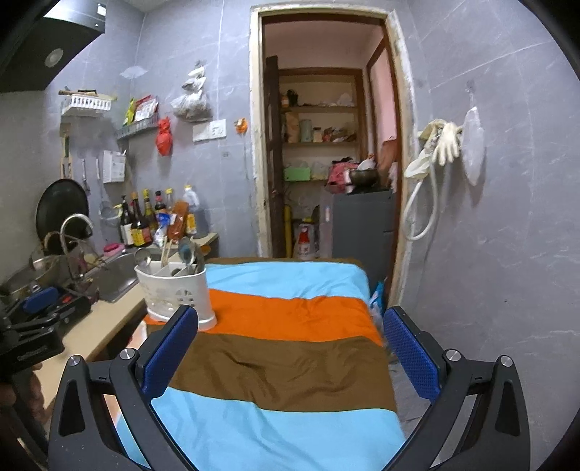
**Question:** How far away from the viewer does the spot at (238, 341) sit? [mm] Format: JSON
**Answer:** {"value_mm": 388}

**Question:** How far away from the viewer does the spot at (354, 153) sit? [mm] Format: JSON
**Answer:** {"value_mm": 2121}

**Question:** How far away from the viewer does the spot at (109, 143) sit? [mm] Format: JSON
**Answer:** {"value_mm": 794}

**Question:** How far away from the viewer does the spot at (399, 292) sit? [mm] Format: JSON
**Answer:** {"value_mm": 1114}

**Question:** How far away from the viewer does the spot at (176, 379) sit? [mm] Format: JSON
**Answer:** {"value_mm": 289}

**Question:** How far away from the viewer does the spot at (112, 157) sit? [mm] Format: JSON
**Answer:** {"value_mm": 780}

